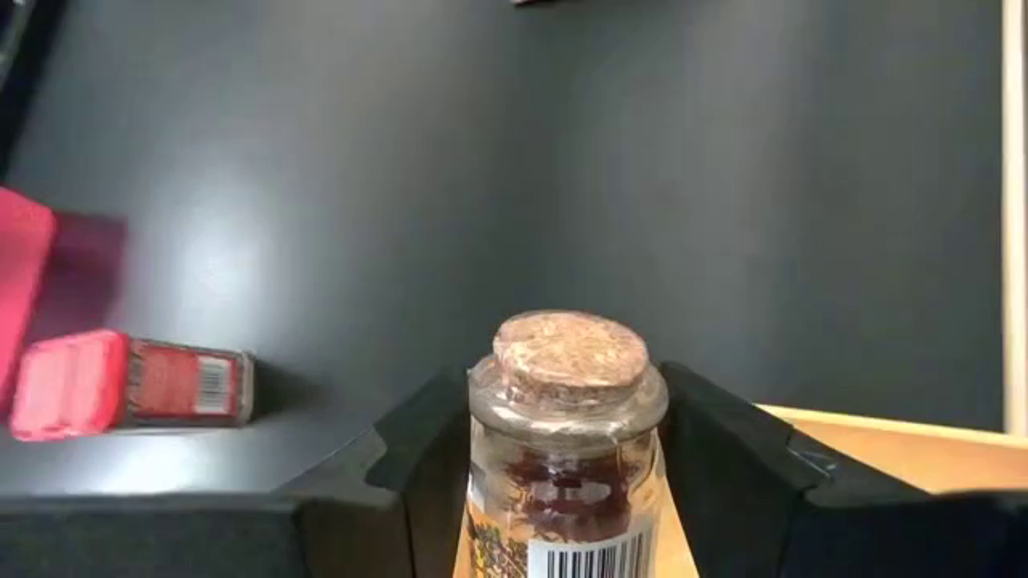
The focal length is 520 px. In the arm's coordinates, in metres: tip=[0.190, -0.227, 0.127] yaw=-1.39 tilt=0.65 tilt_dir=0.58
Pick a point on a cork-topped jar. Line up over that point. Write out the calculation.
Cork-topped jar: at (566, 424)
Where the gripper would land: (566, 384)
Offset right in the picture ≈ 0.004 m
Offset up in the picture ≈ -0.008 m
Picture right, in the arm's axes = (cos(yaw), sin(yaw)) = (cos(-1.39), sin(-1.39)) = (0.180, -0.984)
Picture up, in the arm's axes = (-sin(yaw), cos(yaw)) = (0.984, 0.180)
Move = offset right · picture right + offset up · picture up = 0.004 · (0.180, -0.984) + (-0.008) · (0.984, 0.180) = (-0.007, -0.005) m
Target = tip + move = (0.190, -0.227) + (-0.007, -0.005) = (0.183, -0.232) m
Length of the move = √((-0.007)² + (-0.005)²) = 0.009 m
Lined up before the move (within 0.02 m)? 0.009 < 0.02, so yes
